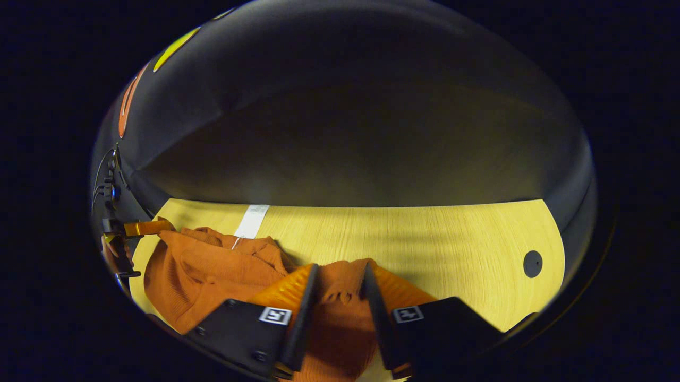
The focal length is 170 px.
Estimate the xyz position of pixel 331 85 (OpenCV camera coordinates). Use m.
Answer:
(-0.007, -0.097, 0.105)

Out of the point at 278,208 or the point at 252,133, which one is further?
the point at 278,208

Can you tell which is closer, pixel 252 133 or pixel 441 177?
pixel 252 133

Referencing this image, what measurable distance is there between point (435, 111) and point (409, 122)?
0.028m

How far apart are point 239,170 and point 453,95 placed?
0.268m

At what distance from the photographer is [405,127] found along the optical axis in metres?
0.133

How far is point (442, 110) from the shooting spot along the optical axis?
0.110 metres

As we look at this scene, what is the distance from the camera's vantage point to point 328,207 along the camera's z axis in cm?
26.8

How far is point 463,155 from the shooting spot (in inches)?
5.75

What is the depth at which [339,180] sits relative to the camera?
0.208m

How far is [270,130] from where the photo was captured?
5.85 inches

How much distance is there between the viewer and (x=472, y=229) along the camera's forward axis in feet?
0.613

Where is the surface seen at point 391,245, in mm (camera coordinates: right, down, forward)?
(65, 72, 199)

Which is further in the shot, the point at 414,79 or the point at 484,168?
the point at 484,168

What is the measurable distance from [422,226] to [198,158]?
35.2 centimetres

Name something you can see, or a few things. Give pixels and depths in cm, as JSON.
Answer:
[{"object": "garment", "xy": [212, 271], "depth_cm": 16.4}, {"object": "white tag", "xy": [251, 220], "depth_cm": 26.5}]

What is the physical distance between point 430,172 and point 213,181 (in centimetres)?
33.5

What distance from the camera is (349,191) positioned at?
0.737 feet
